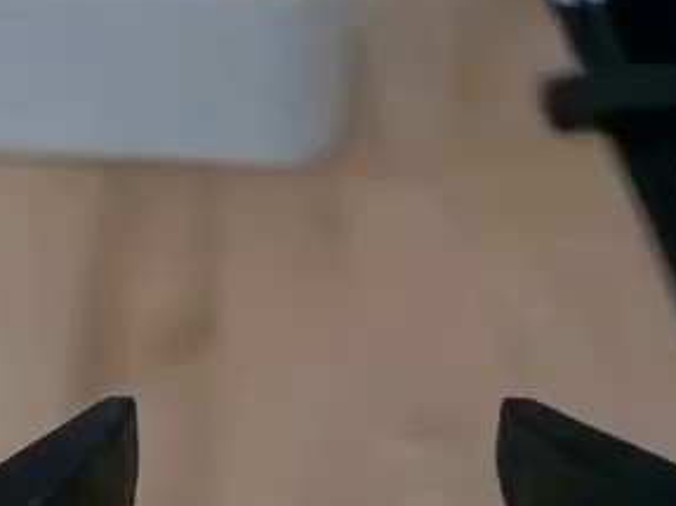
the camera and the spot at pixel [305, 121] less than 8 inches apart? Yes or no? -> no
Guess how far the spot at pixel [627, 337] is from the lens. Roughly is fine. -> 10 inches
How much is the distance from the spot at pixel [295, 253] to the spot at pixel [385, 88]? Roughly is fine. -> 4 inches
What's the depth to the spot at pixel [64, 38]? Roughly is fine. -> 10 inches
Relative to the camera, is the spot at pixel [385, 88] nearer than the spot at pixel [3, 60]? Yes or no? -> no
